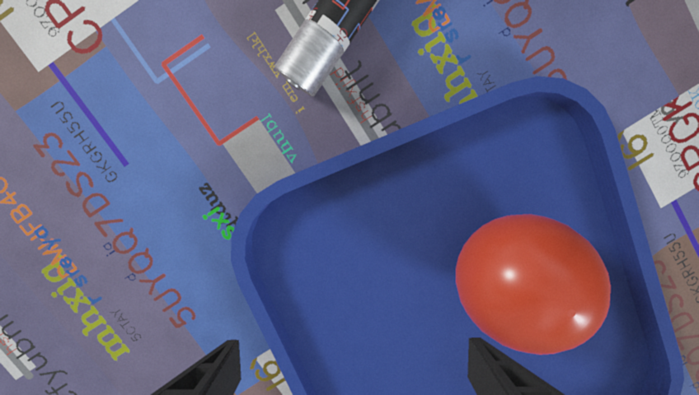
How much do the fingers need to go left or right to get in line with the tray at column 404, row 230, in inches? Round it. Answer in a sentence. The left/right gap between the gripper fingers and the tray at column 404, row 230 measures 1 inch to the right.
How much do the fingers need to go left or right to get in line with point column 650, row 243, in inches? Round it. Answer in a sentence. The left/right gap between the gripper fingers and point column 650, row 243 measures 6 inches to the right.
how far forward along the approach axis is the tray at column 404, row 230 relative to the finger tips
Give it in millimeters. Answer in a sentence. To be level with the tray at column 404, row 230, the gripper must still advance 70 millimeters.
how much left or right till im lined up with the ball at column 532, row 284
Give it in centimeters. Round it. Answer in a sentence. The left/right gap between the gripper fingers and the ball at column 532, row 284 measures 6 centimeters to the right.
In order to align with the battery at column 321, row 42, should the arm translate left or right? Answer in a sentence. In this image, the battery at column 321, row 42 sits on the gripper's left.
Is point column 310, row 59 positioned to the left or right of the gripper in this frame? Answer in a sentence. Horizontally, point column 310, row 59 is offset from the gripper to the left.
